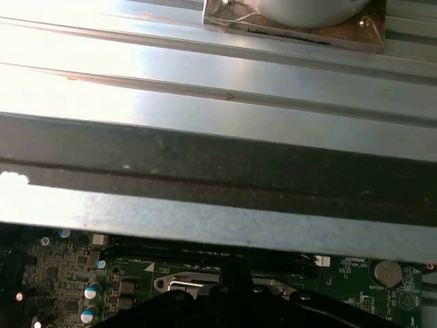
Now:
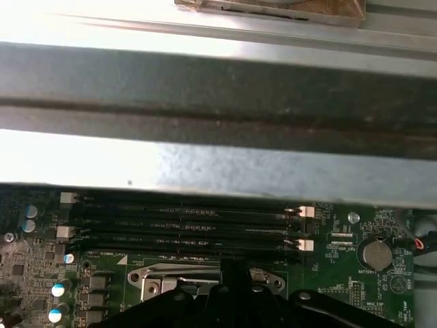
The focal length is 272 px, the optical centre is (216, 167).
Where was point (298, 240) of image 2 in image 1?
[316, 256]
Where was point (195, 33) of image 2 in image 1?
[222, 52]
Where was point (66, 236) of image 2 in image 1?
[101, 243]
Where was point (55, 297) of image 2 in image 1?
[86, 299]
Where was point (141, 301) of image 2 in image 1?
hidden
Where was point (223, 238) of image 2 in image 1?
[244, 251]
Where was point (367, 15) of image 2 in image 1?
[386, 42]
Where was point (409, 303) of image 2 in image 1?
[416, 319]
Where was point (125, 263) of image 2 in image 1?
[152, 270]
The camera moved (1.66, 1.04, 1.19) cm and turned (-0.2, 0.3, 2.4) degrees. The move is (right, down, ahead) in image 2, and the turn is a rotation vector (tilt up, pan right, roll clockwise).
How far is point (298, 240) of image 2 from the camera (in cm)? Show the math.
In image 1: (316, 256)
Lens distortion: small
Without the rotation = (316, 256) rotated by (0.2, -0.3, -2.4) degrees = (318, 251)
Shift in x = 318 - 298 = 20 px
Pixels from centre = 318 - 216 = 102 px
Depth = (focal length * move right - pixels from centre * move ahead) / shift = (272 * 1.66 - 102 * 1.19) / 20 = (451.52 - 121.38) / 20 = 330.14 / 20 = 16.5 cm
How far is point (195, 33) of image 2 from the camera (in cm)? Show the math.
In image 1: (222, 52)
Lens distortion: small
Without the rotation = (222, 52) rotated by (0.2, -0.3, -2.4) degrees = (216, 51)
Shift in x = 216 - 195 = 21 px
Pixels from centre = 216 - 216 = 0 px
Depth = (focal length * move right - pixels from centre * move ahead) / shift = (272 * 1.66 - 0 * 1.19) / 21 = (451.52 - 0) / 21 = 451.52 / 21 = 21.5 cm
